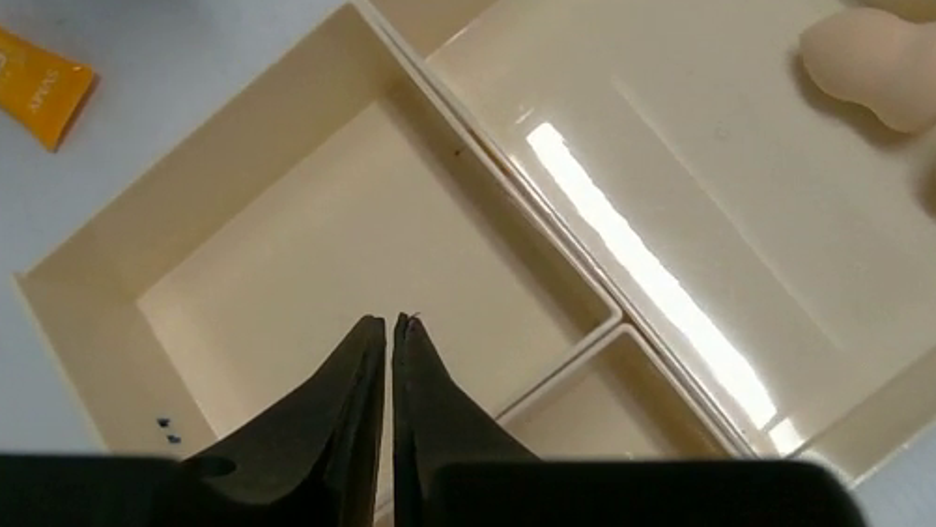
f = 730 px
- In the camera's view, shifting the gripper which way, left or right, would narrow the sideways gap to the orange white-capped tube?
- Left
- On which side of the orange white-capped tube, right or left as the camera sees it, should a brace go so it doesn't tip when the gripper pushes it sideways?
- Left
